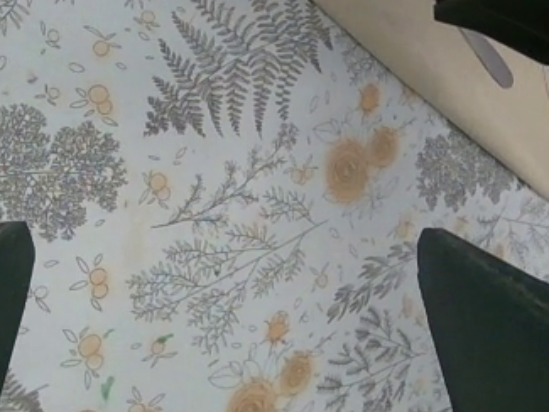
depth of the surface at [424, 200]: 53 cm
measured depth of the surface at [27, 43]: 31 cm
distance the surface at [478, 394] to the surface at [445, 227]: 44 cm
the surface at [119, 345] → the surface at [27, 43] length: 17 cm
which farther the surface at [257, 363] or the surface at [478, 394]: the surface at [257, 363]
